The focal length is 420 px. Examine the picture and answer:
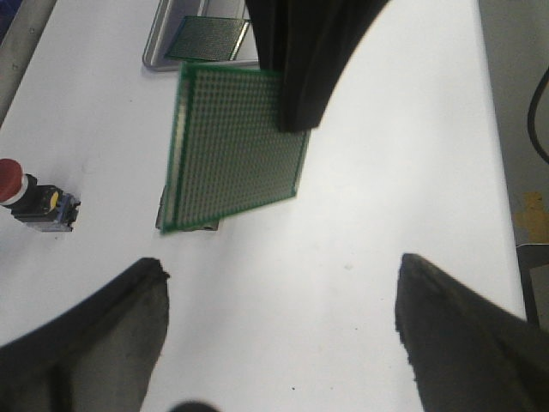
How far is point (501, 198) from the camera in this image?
30.5 centimetres

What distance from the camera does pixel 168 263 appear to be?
339mm

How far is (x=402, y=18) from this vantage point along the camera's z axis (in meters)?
0.397

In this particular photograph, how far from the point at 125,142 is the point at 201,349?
8.17 inches

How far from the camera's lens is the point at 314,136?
1.190ft

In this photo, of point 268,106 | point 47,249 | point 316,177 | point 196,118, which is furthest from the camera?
point 47,249

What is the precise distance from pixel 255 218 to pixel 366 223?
0.088 metres

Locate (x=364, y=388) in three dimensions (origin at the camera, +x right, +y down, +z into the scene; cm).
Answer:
(5.7, 12.7, 27.2)

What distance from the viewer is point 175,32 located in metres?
0.453

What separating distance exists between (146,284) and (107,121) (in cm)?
35.9

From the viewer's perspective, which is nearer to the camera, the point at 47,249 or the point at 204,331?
the point at 204,331

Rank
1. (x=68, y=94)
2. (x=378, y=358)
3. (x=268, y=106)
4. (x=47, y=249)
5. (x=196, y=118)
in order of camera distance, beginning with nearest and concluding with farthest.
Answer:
(x=196, y=118) → (x=268, y=106) → (x=378, y=358) → (x=47, y=249) → (x=68, y=94)

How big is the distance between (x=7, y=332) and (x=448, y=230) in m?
0.350

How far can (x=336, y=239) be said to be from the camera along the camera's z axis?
31.8cm

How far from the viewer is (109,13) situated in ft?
1.613

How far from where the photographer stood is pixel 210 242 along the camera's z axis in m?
0.339

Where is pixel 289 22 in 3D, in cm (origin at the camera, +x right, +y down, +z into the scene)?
(0.5, -5.9, 15.1)

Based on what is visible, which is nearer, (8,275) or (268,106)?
(268,106)

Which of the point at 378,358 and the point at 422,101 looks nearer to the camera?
the point at 378,358

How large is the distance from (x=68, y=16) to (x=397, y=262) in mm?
464

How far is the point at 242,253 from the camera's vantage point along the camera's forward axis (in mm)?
329

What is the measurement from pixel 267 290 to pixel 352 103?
176 mm

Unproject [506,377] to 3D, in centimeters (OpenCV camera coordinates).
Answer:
(3.5, 2.8, 6.4)
